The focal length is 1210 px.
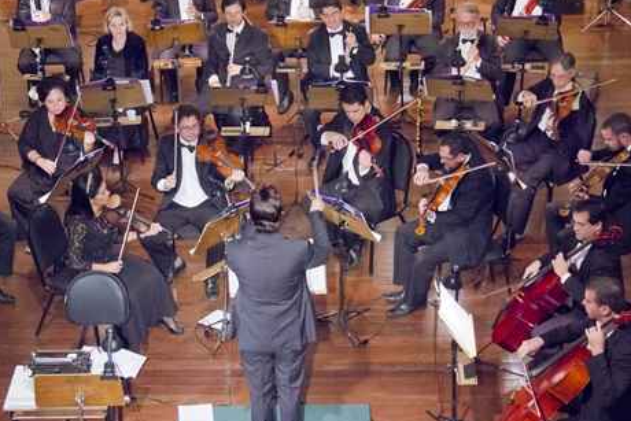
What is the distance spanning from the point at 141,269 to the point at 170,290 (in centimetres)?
58

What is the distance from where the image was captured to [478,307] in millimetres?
7847

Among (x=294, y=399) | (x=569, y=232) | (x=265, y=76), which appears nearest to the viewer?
(x=294, y=399)

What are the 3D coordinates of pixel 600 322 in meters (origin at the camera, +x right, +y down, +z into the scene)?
(1.41, 0.56, 6.05)

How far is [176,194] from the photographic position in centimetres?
799

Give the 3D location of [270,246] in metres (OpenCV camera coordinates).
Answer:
(-0.22, 0.18, 5.99)

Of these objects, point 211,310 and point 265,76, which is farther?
point 265,76

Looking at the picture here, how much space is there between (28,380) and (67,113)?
276 cm

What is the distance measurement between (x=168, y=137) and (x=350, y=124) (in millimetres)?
1277

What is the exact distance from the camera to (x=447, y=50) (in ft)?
30.1

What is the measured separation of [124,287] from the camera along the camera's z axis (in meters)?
6.61

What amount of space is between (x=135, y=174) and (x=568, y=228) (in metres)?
3.56

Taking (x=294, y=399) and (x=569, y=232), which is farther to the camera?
(x=569, y=232)

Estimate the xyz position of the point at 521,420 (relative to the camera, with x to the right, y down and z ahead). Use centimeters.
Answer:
(103, 105, 610)

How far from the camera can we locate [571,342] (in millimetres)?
6683

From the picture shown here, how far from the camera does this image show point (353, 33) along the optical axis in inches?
366

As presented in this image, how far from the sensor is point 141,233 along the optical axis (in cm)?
760

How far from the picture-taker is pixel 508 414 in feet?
20.3

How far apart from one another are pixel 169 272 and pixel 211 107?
1.67 m

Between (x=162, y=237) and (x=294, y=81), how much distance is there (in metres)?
3.42

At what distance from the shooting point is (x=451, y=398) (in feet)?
22.5

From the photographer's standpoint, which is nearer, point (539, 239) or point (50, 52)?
point (539, 239)

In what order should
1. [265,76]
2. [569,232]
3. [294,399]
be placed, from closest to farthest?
1. [294,399]
2. [569,232]
3. [265,76]
